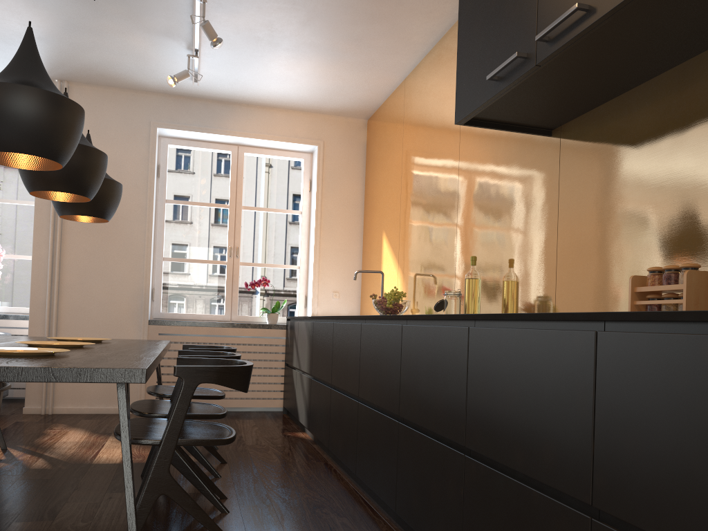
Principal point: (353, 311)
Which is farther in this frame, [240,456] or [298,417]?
[298,417]

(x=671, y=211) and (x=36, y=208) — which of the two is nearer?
(x=671, y=211)

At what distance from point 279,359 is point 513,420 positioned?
4.09 m

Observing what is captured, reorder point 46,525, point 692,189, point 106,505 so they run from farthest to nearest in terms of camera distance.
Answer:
point 106,505, point 46,525, point 692,189

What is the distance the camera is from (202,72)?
4852 mm

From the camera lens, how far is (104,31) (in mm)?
4205

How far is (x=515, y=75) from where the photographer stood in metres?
2.17

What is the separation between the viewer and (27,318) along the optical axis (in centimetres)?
563

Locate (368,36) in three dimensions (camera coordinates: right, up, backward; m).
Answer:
(0.10, 1.86, -4.14)

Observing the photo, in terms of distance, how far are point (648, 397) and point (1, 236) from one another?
6155cm

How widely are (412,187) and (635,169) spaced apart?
242cm

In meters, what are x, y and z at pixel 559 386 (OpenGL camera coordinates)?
(0.49, -0.18, -1.45)

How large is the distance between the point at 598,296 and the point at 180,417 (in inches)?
65.4

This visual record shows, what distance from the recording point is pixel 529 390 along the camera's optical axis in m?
1.57

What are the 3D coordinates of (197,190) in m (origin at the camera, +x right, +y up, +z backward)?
(-14.11, 10.90, -55.09)

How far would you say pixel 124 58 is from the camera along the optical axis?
4632 millimetres

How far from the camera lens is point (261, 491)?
3.01 metres

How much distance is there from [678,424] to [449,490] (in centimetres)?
104

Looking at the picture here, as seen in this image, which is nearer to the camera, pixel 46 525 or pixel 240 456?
pixel 46 525

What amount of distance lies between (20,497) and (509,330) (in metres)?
2.36

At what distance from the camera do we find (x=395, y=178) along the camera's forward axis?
194 inches

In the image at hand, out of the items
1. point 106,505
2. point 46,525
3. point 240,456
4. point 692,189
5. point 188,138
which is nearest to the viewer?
point 692,189

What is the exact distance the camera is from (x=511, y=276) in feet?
10.1
